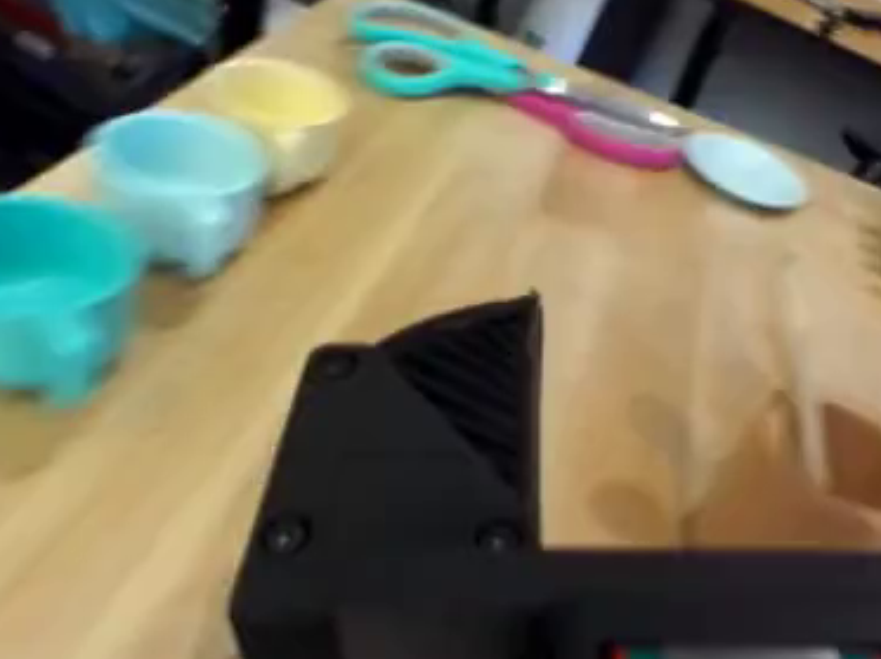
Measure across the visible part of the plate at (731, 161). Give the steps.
Real size ~ 8.2 cm
Edges: (685, 141), (806, 201)
Size in the image = sqrt((806 - 685)**2 + (201 - 141)**2) = 135 px
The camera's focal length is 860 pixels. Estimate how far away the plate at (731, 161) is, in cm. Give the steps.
Distance = focal length * real size / size in the image = 860 * 8.2 / 135 = 52.2 cm
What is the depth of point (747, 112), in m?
2.226
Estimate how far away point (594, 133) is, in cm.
49.8
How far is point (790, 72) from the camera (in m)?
2.151
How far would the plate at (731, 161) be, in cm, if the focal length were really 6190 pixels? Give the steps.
Distance = focal length * real size / size in the image = 6190 * 8.2 / 135 = 376.0 cm
